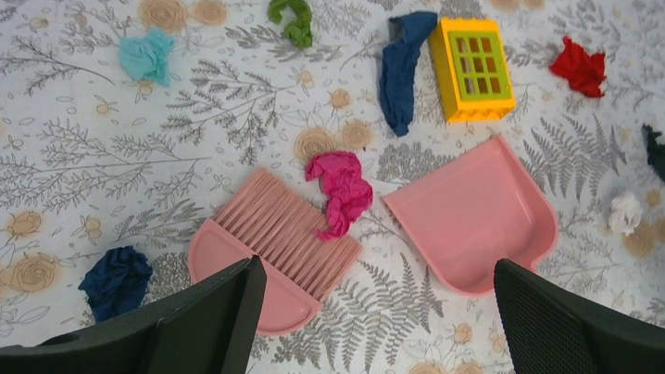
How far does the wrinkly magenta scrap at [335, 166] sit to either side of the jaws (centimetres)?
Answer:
I'd say 3.9 cm to the left.
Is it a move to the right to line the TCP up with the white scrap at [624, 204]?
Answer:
Yes.
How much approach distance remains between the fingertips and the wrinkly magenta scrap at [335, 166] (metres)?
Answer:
Approximately 0.174 m.
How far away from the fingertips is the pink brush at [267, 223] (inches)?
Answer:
That's about 8.5 in.
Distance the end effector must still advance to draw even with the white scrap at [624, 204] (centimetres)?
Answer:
Roughly 20.2 cm ahead of the tips.
